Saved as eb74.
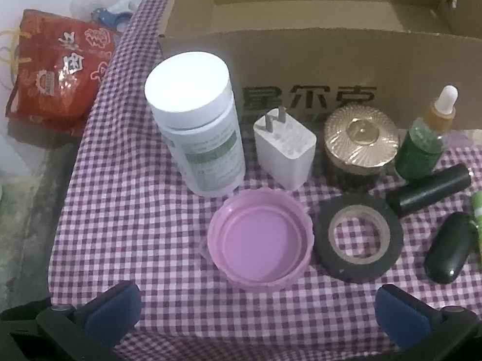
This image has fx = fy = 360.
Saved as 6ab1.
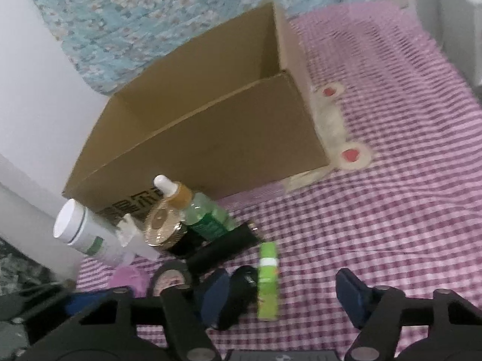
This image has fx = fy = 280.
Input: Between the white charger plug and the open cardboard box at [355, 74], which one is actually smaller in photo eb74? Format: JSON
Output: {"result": "white charger plug"}
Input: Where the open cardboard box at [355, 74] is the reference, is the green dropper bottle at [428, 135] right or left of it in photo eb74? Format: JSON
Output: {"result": "right"}
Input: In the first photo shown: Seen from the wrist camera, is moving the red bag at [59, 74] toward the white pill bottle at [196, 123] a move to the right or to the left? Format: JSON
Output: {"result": "right"}
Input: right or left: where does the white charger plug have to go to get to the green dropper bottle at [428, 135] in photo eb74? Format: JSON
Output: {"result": "right"}
